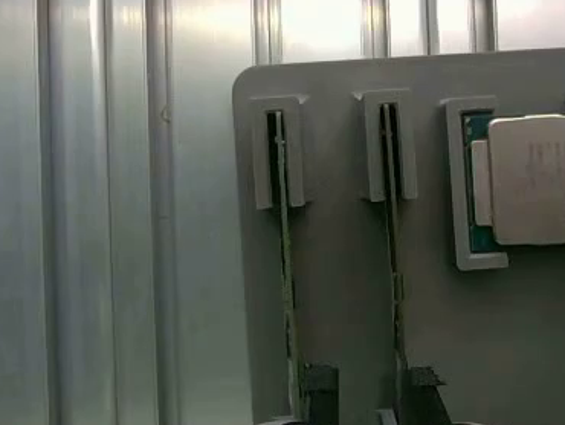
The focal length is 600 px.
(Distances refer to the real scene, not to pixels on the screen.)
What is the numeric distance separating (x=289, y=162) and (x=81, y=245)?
0.090 m

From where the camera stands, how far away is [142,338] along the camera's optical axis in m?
0.230

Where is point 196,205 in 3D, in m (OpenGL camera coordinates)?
(-0.031, 0.003, -0.223)

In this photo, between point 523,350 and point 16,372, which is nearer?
point 523,350

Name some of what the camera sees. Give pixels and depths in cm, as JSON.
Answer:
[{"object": "processor", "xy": [544, 181], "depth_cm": 19.2}, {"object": "ram", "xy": [394, 260], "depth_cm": 19.8}]

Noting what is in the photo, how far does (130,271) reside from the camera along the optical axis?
0.229 meters

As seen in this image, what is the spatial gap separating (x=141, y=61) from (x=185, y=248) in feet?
0.232

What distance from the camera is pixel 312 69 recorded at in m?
0.212

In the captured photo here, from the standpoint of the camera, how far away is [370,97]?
18.8cm

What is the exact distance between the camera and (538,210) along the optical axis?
0.633 ft

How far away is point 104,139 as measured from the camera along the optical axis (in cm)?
22.8

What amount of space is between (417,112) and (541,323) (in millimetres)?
87

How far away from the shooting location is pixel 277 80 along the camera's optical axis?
213mm

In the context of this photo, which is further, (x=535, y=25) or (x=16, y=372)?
(x=16, y=372)

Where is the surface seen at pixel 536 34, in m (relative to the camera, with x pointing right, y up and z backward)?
(0.094, 0.066, -0.211)

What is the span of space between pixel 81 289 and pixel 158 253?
31 millimetres

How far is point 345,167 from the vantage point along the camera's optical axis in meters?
0.210
